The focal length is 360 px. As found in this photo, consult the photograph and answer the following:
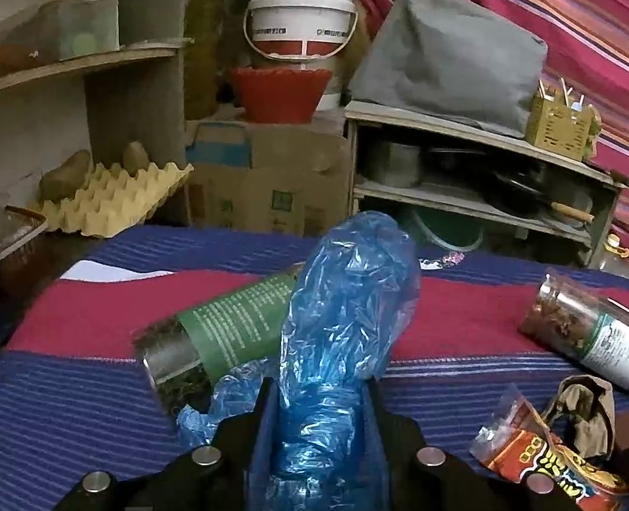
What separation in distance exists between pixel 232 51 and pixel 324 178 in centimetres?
53.1

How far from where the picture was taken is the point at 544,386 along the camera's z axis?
0.210m

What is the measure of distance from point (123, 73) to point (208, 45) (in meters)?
0.237

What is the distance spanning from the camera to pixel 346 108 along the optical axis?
32.19 inches

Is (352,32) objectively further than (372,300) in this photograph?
Yes

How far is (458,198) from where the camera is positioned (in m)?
0.919

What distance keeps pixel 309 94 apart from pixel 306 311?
2.454 ft

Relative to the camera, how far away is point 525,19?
0.848 metres

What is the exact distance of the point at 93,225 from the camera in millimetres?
524

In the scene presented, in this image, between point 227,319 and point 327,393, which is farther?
point 227,319

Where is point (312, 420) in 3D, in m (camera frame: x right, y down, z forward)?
(-0.001, 0.051, 0.106)

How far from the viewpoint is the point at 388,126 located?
35.16 inches

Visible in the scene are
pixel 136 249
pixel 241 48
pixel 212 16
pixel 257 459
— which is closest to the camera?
pixel 257 459

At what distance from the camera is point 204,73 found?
795 mm

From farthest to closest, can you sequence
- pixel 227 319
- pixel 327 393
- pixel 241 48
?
1. pixel 241 48
2. pixel 227 319
3. pixel 327 393

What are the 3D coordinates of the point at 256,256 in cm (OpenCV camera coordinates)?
(-4.9, 0.0, 31.1)

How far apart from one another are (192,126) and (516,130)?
2.531 ft

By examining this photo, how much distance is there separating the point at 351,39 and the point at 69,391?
1.059 meters

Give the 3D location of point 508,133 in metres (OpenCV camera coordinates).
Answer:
(0.484, -0.322, 0.795)

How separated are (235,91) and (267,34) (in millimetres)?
234

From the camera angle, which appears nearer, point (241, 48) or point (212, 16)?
point (212, 16)

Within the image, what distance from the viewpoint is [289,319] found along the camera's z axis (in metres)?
0.131

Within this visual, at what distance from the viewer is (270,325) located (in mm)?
191
